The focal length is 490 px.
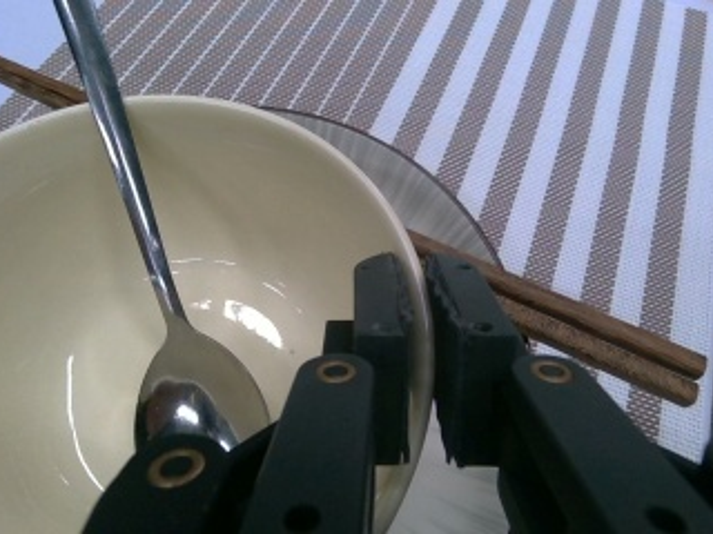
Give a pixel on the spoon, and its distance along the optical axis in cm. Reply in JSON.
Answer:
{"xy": [121, 167], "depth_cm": 9.8}

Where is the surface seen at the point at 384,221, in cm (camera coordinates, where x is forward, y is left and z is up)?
(9.7, -0.6, 0.9)

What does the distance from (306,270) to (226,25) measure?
166 mm

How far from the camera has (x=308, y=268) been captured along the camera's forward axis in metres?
0.132

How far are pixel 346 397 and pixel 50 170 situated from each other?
3.33 inches

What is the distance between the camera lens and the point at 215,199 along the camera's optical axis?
0.128 m

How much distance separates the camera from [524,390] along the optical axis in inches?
2.52

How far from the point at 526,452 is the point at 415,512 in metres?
0.085

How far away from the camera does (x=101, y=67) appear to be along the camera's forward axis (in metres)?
0.092

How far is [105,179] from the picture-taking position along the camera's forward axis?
4.45 inches

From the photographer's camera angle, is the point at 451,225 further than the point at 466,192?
No

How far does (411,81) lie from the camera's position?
0.224 metres

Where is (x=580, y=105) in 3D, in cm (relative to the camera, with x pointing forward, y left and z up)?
(22.1, -10.4, 7.5)

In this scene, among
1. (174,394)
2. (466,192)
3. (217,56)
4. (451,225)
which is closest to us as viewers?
(174,394)

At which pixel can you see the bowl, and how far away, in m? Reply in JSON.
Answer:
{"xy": [43, 256], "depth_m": 0.116}

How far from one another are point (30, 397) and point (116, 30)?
19.1 cm

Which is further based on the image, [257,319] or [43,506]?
[257,319]

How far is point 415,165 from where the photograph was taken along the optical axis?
0.163 m

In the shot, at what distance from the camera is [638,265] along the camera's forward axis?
186 millimetres
